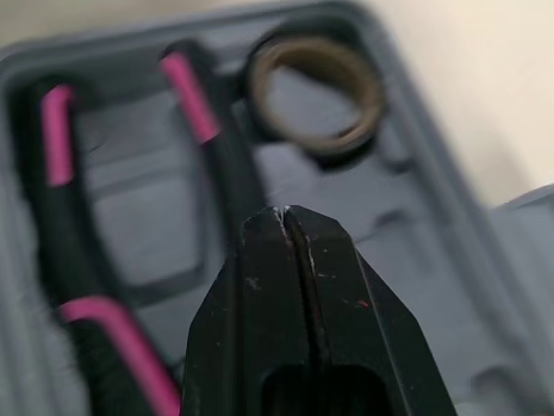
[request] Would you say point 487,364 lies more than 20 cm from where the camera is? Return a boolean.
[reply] false
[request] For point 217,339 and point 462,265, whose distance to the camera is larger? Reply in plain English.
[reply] Point 462,265 lies farther out.
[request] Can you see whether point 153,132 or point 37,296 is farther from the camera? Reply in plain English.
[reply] Point 153,132 is farther.
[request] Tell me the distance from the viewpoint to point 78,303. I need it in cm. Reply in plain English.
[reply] Estimated at 10.3 cm.
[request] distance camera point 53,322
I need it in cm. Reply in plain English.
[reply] 10.2 cm or so.
